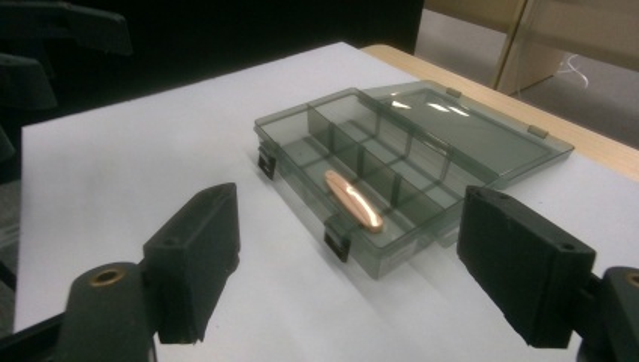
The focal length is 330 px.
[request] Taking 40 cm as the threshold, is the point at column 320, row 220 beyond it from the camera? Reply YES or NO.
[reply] NO
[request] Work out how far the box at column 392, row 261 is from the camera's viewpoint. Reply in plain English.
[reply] Looks like 23.2 cm.
